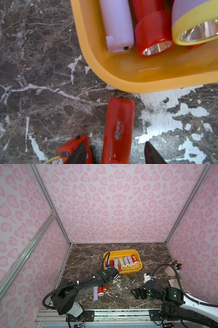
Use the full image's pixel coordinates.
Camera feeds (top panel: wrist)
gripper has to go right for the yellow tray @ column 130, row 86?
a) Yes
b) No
a

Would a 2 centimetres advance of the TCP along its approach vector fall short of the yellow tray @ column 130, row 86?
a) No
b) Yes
a

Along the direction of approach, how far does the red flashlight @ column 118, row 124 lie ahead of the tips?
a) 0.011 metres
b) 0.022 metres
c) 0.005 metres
b

